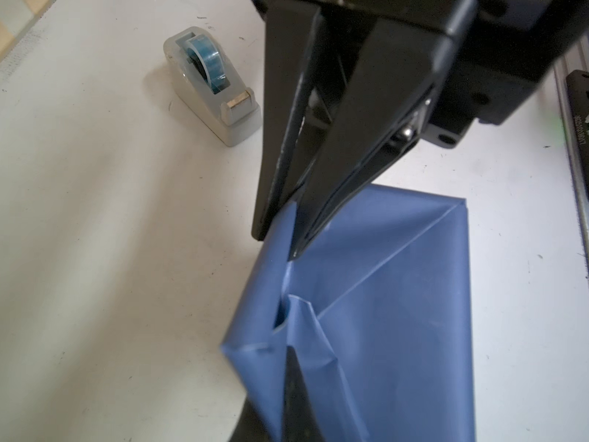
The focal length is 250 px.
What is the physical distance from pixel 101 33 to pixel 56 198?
226 mm

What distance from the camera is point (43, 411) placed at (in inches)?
7.04

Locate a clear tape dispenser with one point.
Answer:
(211, 85)

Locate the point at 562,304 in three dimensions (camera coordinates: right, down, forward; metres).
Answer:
(0.265, 0.077, 0.260)

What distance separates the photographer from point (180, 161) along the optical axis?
261 millimetres

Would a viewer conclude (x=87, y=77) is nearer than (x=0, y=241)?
No

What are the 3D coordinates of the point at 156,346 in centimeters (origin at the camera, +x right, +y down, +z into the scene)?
(-11.8, 10.0, 20.3)

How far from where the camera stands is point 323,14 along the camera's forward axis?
0.254 ft

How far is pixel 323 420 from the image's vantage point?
0.088 meters

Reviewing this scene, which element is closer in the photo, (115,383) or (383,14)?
(383,14)

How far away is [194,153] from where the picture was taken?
26.7cm

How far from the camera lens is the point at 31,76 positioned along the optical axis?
0.910 feet

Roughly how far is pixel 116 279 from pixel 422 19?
26.6cm

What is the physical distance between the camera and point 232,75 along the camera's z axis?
0.263 metres

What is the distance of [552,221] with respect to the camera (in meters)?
0.291

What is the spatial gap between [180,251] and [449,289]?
214mm

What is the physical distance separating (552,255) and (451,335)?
0.276 m
